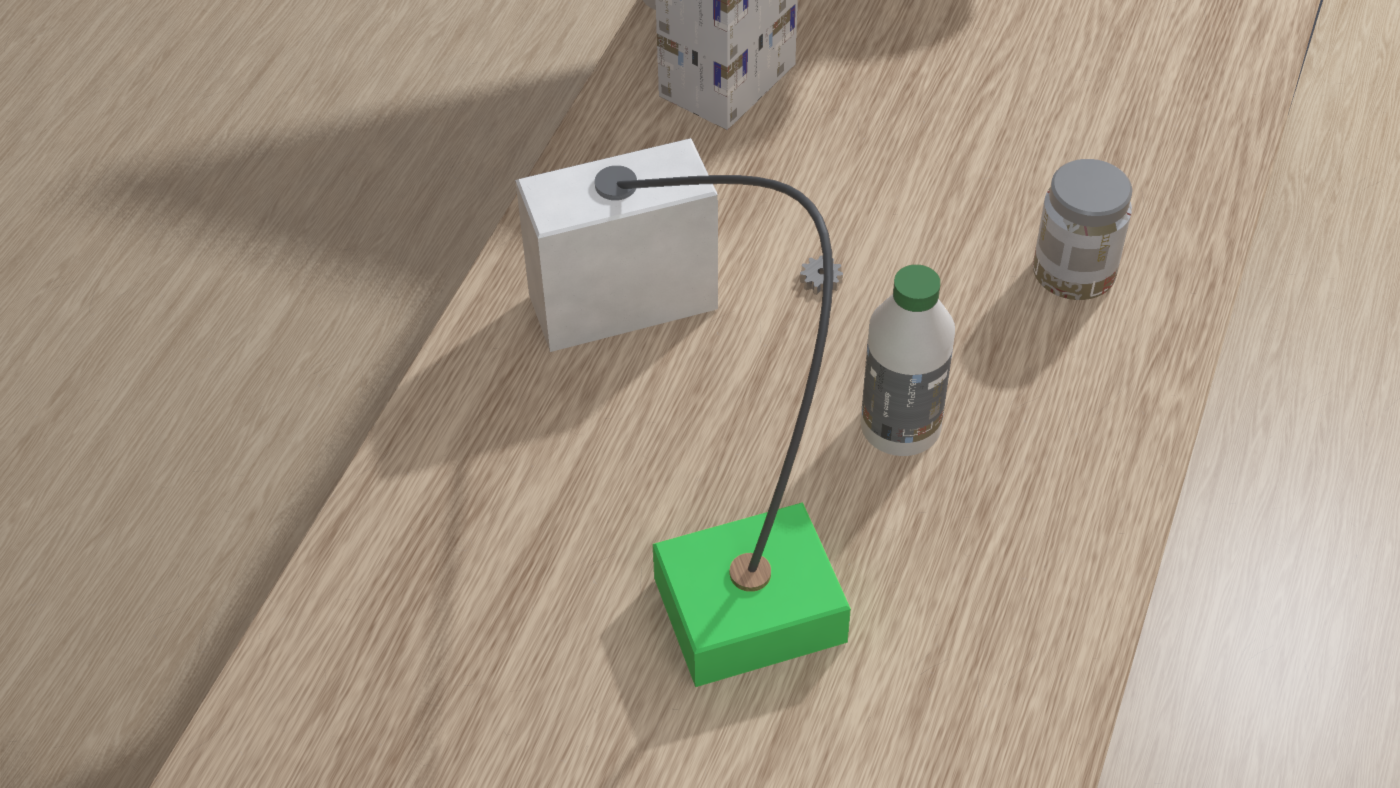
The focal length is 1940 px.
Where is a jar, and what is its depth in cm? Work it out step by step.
Location: (1083, 229)
Edges: (1066, 298), (1098, 160)
Size in pixels = sqrt((1098 - 1066)**2 + (298 - 160)**2) = 142 px
Physical size ~ 10.4 cm
Distance = focal length * physical size / size in pixels = 1940 * 10.4 / 142 = 142.1 cm
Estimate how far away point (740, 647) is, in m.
1.213
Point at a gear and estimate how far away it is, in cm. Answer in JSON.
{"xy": [815, 275], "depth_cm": 144.4}
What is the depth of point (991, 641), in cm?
125.4
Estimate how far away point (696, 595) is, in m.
1.226
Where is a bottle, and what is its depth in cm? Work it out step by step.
Location: (907, 365)
Edges: (866, 355), (950, 364)
Size in pixels = sqrt((950 - 866)**2 + (364 - 355)**2) = 84 px
Physical size ~ 5.6 cm
Distance = focal length * physical size / size in pixels = 1940 * 5.6 / 84 = 129.3 cm
